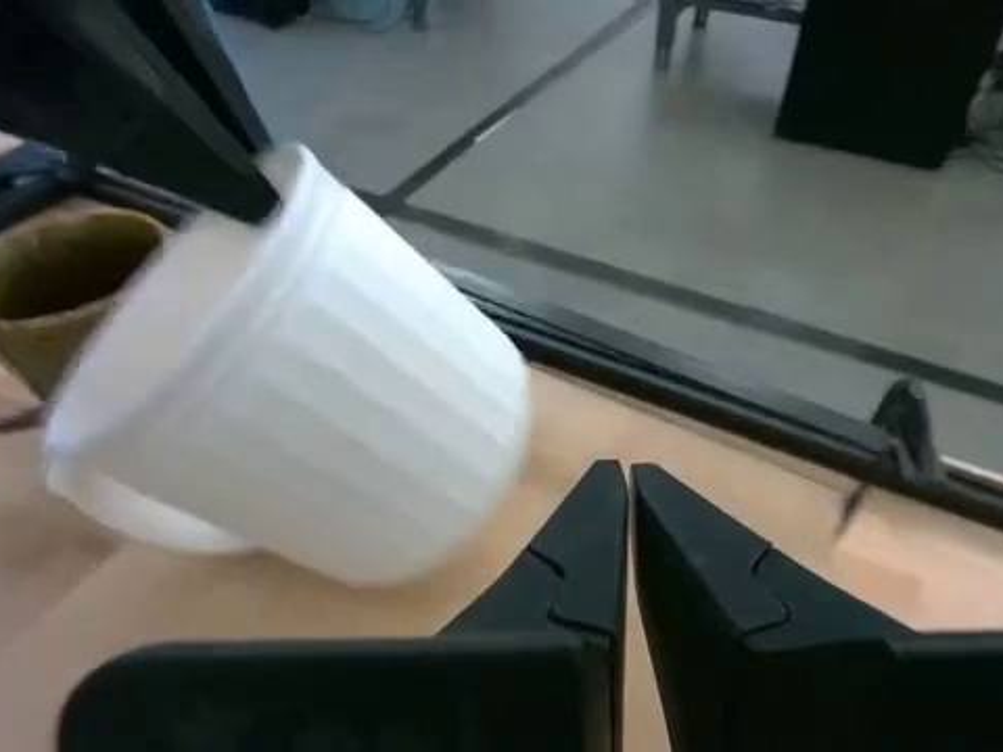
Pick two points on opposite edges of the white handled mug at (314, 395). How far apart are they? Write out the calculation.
Actual size ≈ 7.9 cm
Edge pixels: (215, 524), (421, 258)
Size in pixels = √((421 - 215)² + (524 - 258)²) = 336 px
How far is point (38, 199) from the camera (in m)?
0.602
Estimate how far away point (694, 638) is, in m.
0.074
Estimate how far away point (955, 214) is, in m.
2.277
